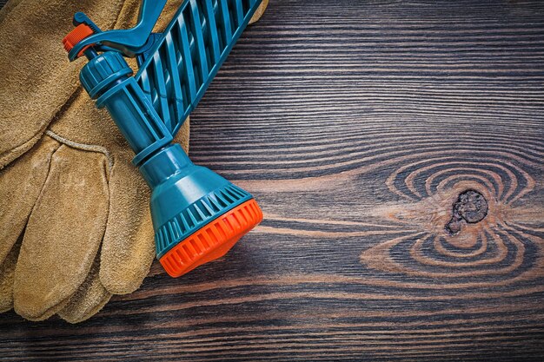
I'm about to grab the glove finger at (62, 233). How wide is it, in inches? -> 1.4 inches
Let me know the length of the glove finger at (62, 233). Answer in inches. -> 3.3 inches
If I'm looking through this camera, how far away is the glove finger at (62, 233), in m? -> 0.355 meters
